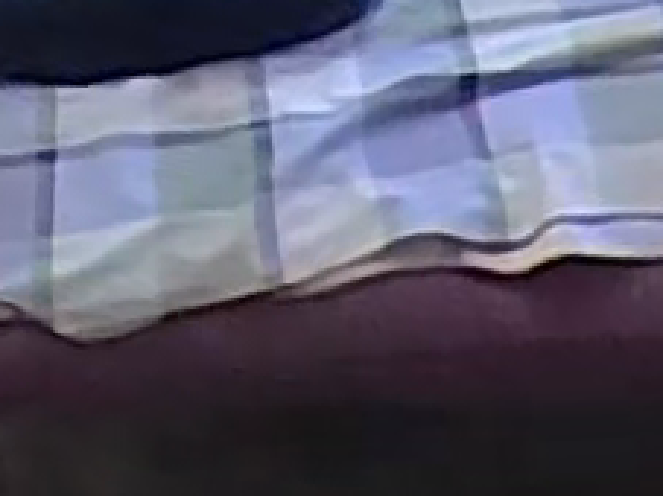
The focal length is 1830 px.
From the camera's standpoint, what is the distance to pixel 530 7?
4.444 ft

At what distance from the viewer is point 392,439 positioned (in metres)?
1.27

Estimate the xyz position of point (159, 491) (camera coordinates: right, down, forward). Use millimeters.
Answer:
(-146, 206, 1544)

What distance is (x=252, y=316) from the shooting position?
3.878 ft

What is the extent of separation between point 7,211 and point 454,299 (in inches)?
11.96

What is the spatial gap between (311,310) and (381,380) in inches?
2.56

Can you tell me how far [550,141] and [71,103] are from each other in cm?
34.0

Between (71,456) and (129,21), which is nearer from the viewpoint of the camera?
(129,21)

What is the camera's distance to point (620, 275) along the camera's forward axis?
3.901ft

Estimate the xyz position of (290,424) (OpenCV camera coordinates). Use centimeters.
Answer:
(-2.8, 12.0, 125.2)

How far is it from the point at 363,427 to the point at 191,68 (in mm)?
284

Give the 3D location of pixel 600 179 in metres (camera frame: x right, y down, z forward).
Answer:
(0.177, -0.046, 1.221)

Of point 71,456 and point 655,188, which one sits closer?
point 655,188

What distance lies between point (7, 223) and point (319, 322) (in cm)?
22.0

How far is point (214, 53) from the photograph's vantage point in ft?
4.35

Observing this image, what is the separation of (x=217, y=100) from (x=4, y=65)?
15.9cm

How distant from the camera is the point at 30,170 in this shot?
1.25 metres

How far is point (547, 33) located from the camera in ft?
4.35

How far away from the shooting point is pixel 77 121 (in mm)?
1282

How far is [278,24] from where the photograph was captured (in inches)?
52.68
